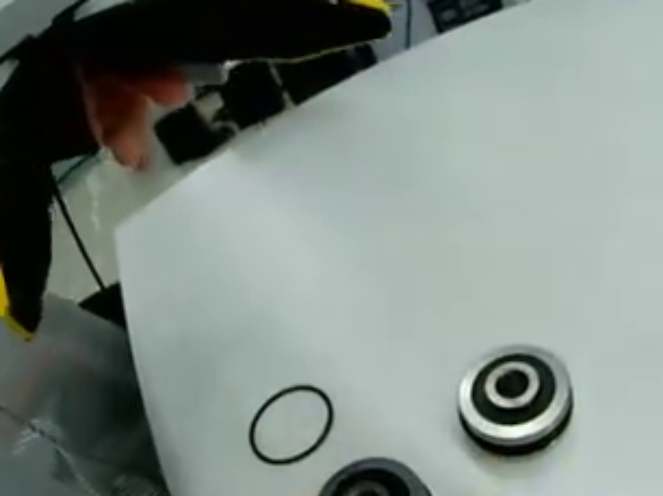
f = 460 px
Prompt: What depth would a depth sensor at the camera report for point (293, 408)? Reply in plain English.
Response: Its depth is about 208mm.

Prompt: Not the pixel distance, the real one: how far is point (525, 468) from point (458, 451)? Reply in plain English.
Response: Approximately 27mm.

Prompt: the depth at point (525, 468)? Reply in plain English.
Response: 138mm.

Prompt: Estimate how far point (388, 351) lies from point (198, 397) in the physical scene. Reply in plain English.
Response: Roughly 113mm in a straight line.

Prompt: I'm wondering how far point (564, 419) is from point (293, 408). Reply in plain English.
Response: Roughly 124mm.

Prompt: How far away does point (388, 351) sit from the point where this was shot? Reply in plain English.
Response: Close to 212mm.

Prompt: Check whether the distance from the camera to point (564, 419) is below 80mm.
Response: no

